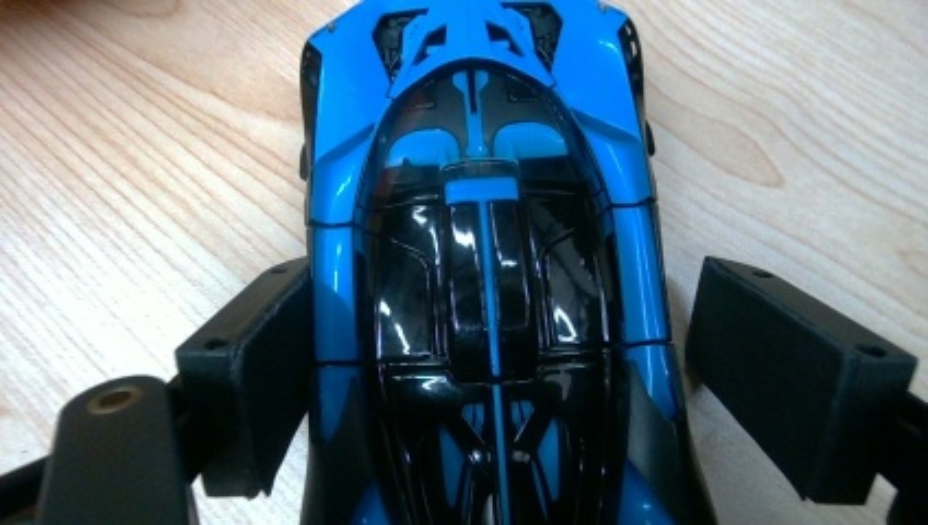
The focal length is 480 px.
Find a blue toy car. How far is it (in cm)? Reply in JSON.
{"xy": [497, 416], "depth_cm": 7.0}
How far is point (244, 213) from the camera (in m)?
0.11
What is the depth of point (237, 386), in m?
0.06
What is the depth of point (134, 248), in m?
0.11
